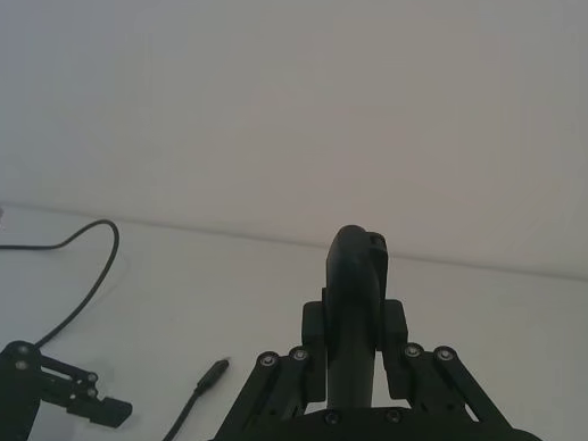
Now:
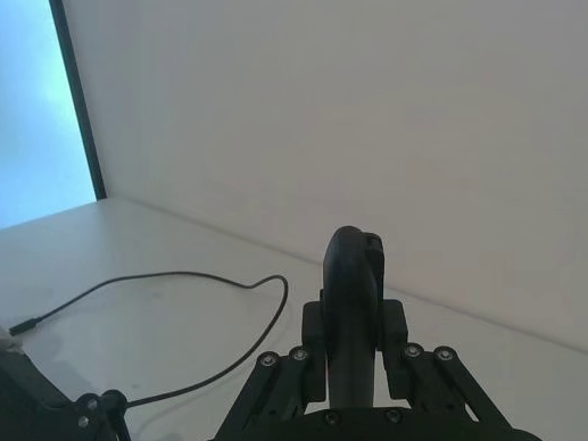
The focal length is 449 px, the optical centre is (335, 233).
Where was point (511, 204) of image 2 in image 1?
[384, 116]
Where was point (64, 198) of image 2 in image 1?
out of view
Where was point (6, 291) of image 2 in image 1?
out of view
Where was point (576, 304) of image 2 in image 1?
[458, 217]
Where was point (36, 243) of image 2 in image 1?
out of view
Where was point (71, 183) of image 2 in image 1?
out of view
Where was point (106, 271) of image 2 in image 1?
out of view
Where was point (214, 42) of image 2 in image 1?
out of view
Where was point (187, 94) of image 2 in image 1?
out of view
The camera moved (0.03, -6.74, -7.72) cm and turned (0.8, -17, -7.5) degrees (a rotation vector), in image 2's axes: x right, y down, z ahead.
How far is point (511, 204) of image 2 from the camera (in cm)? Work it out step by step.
Same point in image 1: (384, 116)
Lens distortion: small
Corrected for the turn = (384, 116) rotated by (-0.8, 17, 7.5) degrees = (543, 130)
Parallax in y = 130 - 204 = -74 px
Pixels from centre = 130 - 233 = -103 px
Depth = (focal length * move down - pixels from centre * move ahead) / parallax = (449 * (-6.74) - (-103) * (-7.72)) / (-74) = (-3026.26 - 795.16) / (-74) = -3821.42 / (-74) = 51.6 cm
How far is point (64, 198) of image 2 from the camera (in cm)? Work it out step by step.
Same point in image 1: out of view, so can't triangulate
Depth ≈ 103.2 cm
